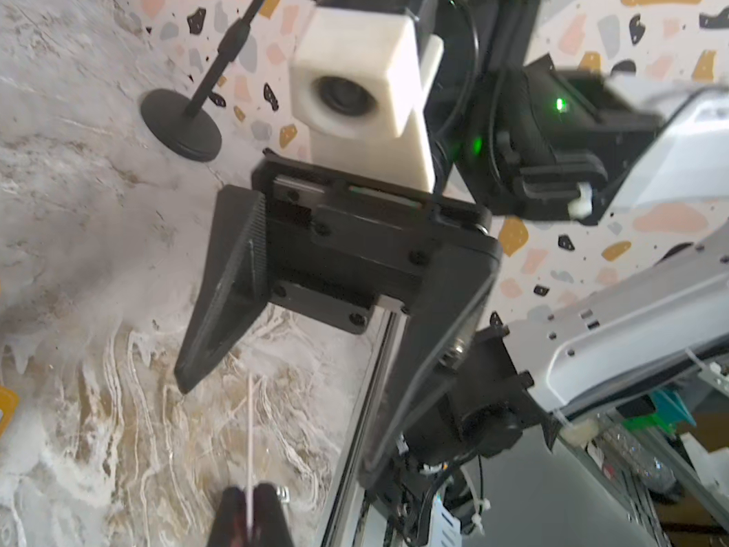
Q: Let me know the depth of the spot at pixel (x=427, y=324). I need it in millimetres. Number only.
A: 170
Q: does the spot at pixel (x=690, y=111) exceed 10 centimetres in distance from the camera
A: Yes.
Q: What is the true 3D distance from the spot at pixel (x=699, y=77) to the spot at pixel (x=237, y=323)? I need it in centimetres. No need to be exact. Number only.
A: 67
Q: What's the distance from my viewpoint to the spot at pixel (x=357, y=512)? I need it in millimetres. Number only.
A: 427
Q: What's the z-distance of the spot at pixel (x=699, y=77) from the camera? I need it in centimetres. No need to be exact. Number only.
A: 65
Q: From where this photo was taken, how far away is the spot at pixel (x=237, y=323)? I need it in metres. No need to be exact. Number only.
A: 0.20
